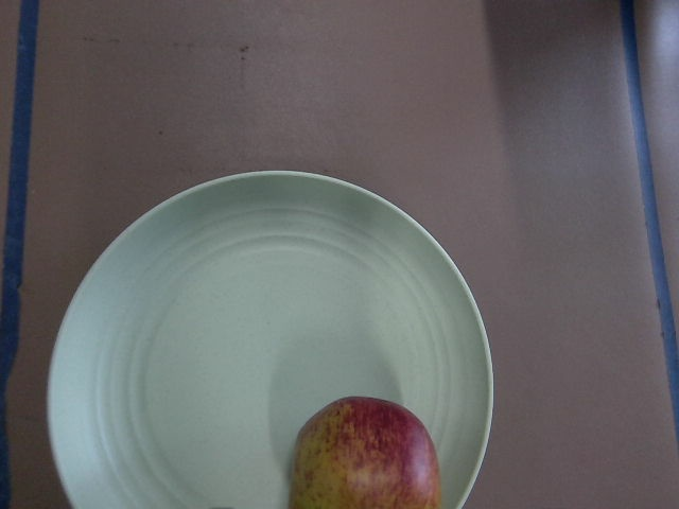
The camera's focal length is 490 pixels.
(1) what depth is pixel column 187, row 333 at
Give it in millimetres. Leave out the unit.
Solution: 269
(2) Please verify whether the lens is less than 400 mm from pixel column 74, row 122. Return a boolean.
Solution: True
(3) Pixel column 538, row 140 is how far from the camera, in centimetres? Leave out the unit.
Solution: 33.4
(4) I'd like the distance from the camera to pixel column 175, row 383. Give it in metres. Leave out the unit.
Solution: 0.264
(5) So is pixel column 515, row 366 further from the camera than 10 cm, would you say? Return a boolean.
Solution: True
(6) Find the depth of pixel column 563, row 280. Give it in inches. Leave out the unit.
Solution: 12.6
